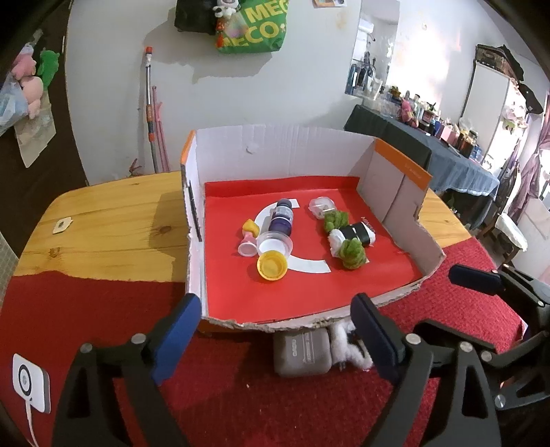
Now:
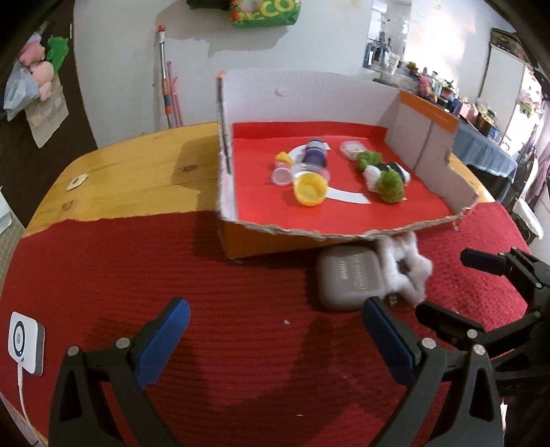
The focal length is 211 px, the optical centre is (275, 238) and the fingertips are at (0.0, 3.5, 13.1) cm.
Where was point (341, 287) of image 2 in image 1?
[292, 363]
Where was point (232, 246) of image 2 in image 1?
[201, 326]
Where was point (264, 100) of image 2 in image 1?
[234, 158]
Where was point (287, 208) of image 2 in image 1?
[251, 283]
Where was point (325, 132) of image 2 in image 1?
[296, 187]
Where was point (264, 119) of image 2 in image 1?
[235, 177]
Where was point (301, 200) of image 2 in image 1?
[264, 276]
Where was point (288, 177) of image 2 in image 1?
[253, 250]
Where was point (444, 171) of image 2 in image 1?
[412, 228]
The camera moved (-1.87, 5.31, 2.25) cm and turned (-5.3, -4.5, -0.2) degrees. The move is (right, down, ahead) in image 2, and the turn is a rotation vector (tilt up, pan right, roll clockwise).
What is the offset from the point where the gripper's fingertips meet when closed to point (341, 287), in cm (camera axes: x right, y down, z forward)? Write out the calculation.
Match in image 1: (292, 363)
Lens distortion: too large to triangulate
Estimated depth ≈ 13.1 cm
Right of the camera ≈ 4.3 cm
Down from the camera ≈ 3.2 cm
From the fingertips = (right, down, depth) − fingertips = (4.3, 3.2, 13.1) − (0.0, 3.5, 13.1) = (4.3, -0.3, 0.0) cm
Between the fingers? maybe
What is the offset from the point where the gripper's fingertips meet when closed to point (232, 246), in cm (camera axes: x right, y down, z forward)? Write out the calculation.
Match in image 1: (201, 326)
Lens distortion: too large to triangulate
Estimated depth ≈ 14.3 cm
Right of the camera = (x − centre x) × depth / focal length = (232 − 275) × 14.3 / 211 = -2.9 cm
Down from the camera = (y − centre y) × depth / focal length = (246 − 238) × 14.3 / 211 = 0.5 cm
From the fingertips = (right, down, depth) − fingertips = (-2.9, 0.5, 14.3) − (0.0, 3.5, 13.1) = (-2.9, -3.0, 1.2) cm
Between the fingers? no
